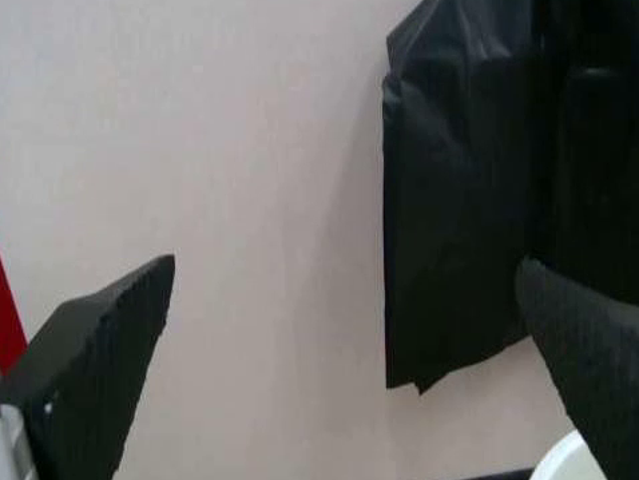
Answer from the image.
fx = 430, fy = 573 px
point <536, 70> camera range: 415 millimeters
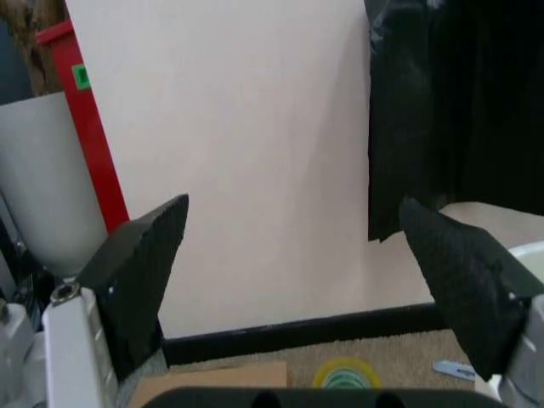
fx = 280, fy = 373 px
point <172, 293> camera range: 606 millimeters
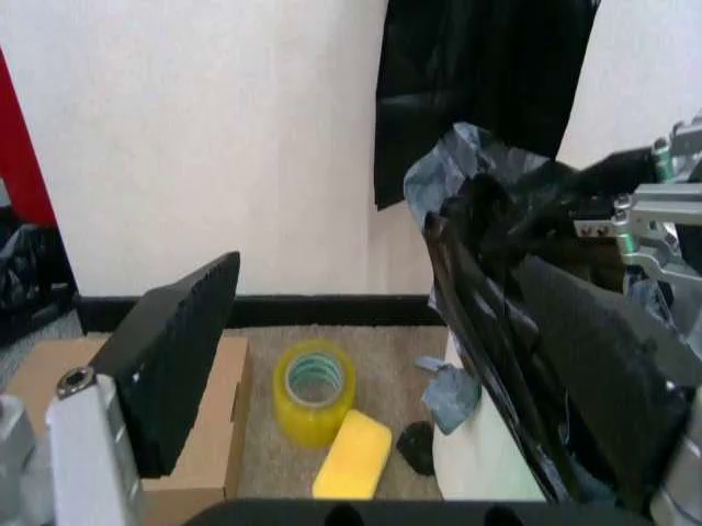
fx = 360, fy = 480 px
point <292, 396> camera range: 499 millimeters
